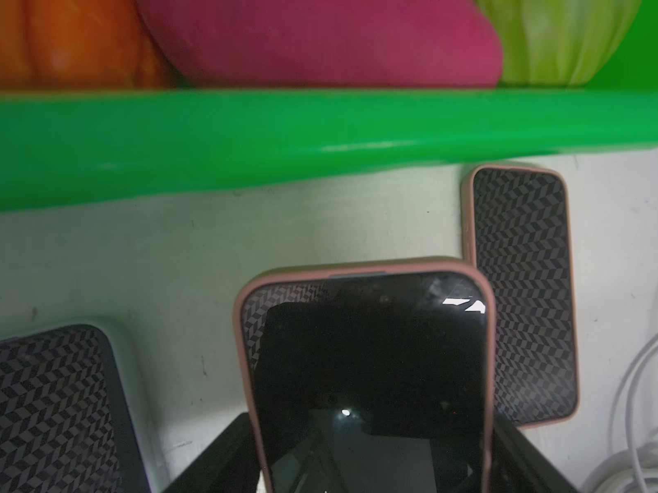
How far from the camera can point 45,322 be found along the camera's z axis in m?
0.124

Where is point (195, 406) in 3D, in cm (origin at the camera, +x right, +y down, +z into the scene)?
(-6.3, 7.1, 13.3)

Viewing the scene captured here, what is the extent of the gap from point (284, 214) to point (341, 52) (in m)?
0.084

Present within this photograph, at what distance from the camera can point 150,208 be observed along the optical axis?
5.36 inches

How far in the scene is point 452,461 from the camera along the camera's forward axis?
74 millimetres

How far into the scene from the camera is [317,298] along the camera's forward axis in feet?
0.240

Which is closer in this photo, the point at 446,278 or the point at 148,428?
the point at 446,278

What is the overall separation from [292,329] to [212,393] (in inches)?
3.48

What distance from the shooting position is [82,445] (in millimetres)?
113

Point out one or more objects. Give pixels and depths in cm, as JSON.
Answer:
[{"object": "pink-cased phone", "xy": [367, 362], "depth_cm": 7.4}]

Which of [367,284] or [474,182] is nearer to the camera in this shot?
[367,284]

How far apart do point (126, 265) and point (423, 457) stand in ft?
0.461

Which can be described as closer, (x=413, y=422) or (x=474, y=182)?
(x=413, y=422)

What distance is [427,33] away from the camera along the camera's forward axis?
7.8 cm

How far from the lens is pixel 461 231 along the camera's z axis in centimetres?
17.0

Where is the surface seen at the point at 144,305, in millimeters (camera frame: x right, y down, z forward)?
(-85, 26, 132)

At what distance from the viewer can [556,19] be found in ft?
0.299

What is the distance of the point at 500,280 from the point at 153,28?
0.188m
